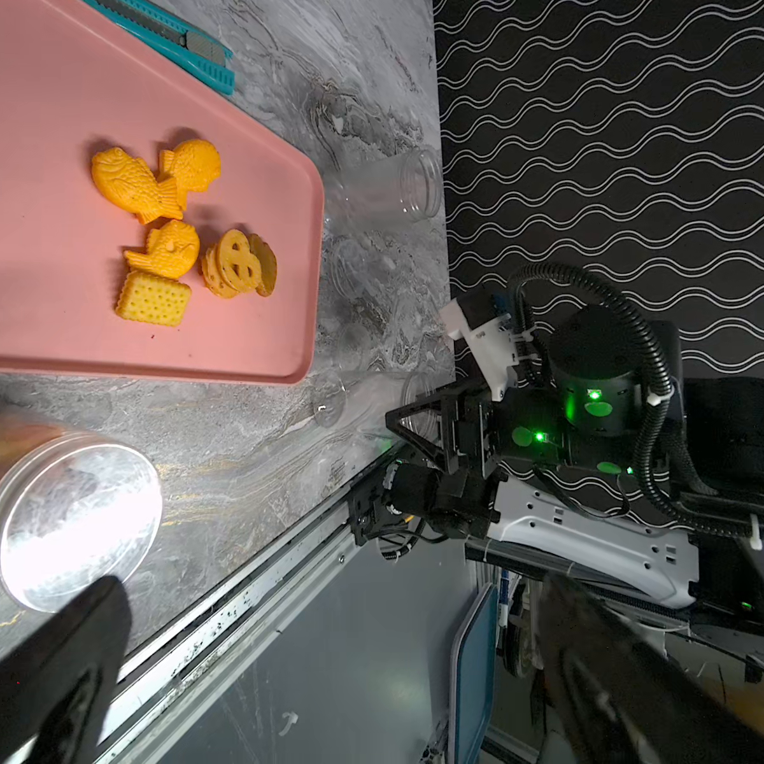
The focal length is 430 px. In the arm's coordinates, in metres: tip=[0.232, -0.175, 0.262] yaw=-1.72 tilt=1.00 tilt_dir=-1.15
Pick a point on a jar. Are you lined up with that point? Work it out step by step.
Jar: at (50, 495)
Where the gripper would land if lowered vertically: (336, 603)
Offset right in the picture ≈ -0.012 m
Offset up in the picture ≈ 0.003 m
Picture right, in the arm's axes = (cos(yaw), sin(yaw)) = (cos(-1.72), sin(-1.72)) = (-0.149, -0.989)
Picture up, in the arm's axes = (-sin(yaw), cos(yaw)) = (0.989, -0.149)
Move = offset right * picture right + offset up * picture up = -0.012 * (-0.149, -0.989) + 0.003 * (0.989, -0.149) = (0.005, 0.011) m
Goal = tip + move = (0.232, -0.175) + (0.005, 0.011) = (0.237, -0.164) m
Length of the move = sqrt(0.005^2 + 0.011^2) = 0.012 m
Lined up (within 0.02 m)? 0.012 < 0.02, so yes
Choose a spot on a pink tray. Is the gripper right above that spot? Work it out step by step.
Pink tray: at (55, 88)
Where the gripper would land if lowered vertically: (336, 603)
Offset right in the picture ≈ 0.028 m, ignoring height (the point only appears left of the landing spot because of the viewpoint)
Offset up in the picture ≈ 0.210 m
Picture right, in the arm's axes = (cos(yaw), sin(yaw)) = (cos(-1.72), sin(-1.72)) = (-0.149, -0.989)
Picture up, in the arm's axes = (-sin(yaw), cos(yaw)) = (0.989, -0.149)
Move = offset right * picture right + offset up * picture up = 0.028 * (-0.149, -0.989) + 0.210 * (0.989, -0.149) = (0.204, -0.059) m
Goal = tip + move = (0.232, -0.175) + (0.204, -0.059) = (0.436, -0.234) m
Length of the move = sqrt(0.204^2 + (-0.059)^2) = 0.212 m
Lined up (within 0.02 m)? 0.212 >= 0.02, so no
